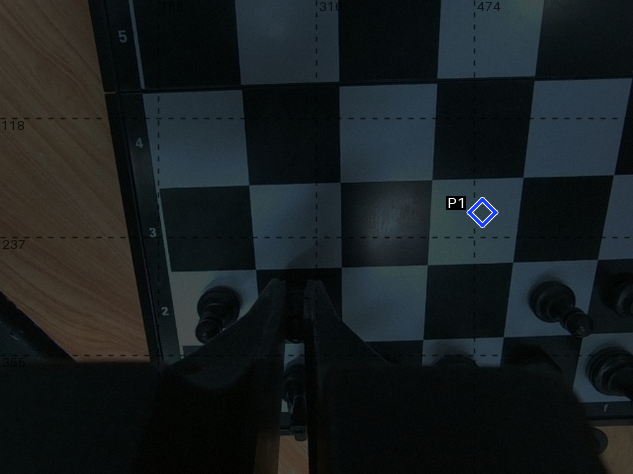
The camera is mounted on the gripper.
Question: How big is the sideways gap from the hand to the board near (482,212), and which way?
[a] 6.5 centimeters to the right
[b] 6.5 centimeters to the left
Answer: a

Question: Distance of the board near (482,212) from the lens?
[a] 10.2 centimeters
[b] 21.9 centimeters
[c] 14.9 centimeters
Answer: c

